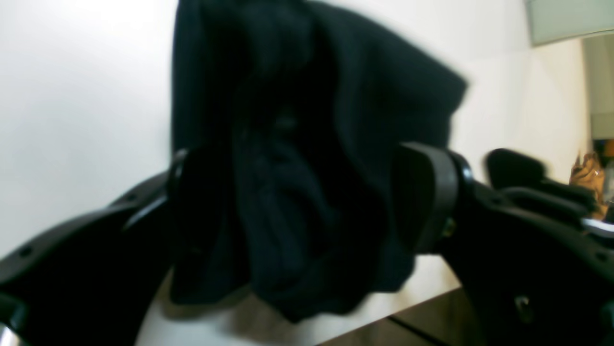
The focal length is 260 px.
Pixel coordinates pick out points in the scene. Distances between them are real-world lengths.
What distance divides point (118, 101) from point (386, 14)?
0.838 feet

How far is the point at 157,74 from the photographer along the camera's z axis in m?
0.138

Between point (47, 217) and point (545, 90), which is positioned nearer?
point (47, 217)

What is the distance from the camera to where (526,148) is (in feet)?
1.783

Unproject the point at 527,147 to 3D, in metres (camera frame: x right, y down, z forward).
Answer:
(0.457, -0.059, 0.547)

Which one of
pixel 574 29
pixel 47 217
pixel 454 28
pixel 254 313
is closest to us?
pixel 47 217

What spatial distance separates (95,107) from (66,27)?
0.134ft

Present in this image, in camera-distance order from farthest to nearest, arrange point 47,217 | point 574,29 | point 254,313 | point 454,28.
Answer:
point 574,29
point 454,28
point 254,313
point 47,217

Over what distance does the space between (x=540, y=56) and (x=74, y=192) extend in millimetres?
859

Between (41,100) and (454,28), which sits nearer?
(41,100)

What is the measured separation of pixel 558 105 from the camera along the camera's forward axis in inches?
27.48

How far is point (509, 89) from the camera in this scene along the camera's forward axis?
1.593 ft

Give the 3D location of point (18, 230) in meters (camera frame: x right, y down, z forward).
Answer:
(-0.129, 0.024, 0.111)

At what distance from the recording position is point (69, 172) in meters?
0.123

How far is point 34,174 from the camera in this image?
0.382 feet

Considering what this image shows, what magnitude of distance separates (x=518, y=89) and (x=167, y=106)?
630 millimetres

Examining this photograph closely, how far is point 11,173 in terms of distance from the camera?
0.369ft

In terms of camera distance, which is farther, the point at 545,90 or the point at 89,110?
the point at 545,90

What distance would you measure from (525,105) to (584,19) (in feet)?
0.660

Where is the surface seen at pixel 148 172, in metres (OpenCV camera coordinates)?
(-0.089, -0.002, 0.141)

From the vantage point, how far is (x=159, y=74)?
0.137 meters

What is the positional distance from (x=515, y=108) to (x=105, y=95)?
63.1 centimetres

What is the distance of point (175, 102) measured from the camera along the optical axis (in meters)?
0.130
